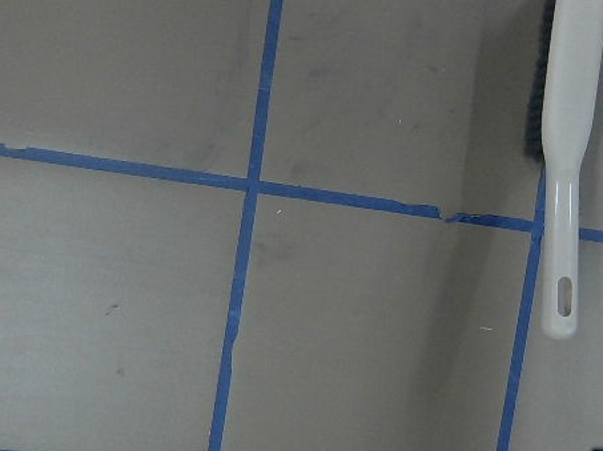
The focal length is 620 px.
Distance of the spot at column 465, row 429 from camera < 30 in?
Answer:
yes
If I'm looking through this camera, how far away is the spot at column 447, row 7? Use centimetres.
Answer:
about 49.3 cm
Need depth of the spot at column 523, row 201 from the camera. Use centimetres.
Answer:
about 49.9 cm
